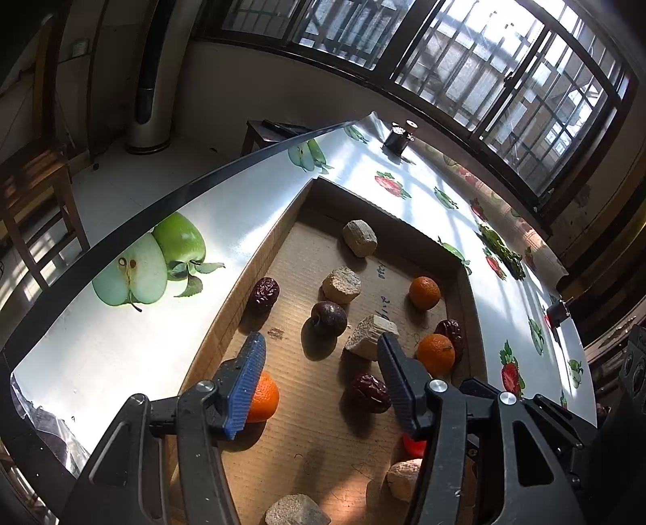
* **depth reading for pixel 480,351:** 18.7 centimeters
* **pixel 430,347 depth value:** 17.9 centimeters
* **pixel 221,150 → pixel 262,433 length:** 182.9 centimeters
